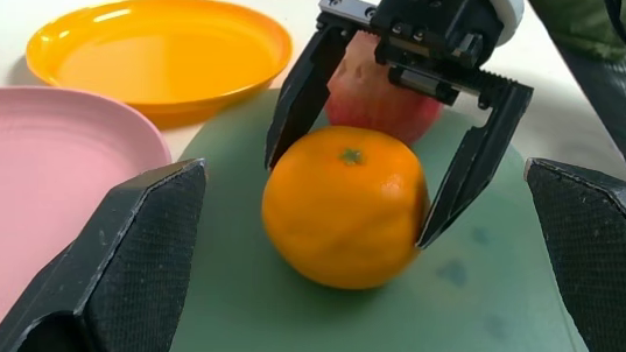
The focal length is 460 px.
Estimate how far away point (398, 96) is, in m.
0.248
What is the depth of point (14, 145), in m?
0.263
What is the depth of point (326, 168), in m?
0.188
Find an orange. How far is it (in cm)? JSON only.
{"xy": [344, 194], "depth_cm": 18.0}
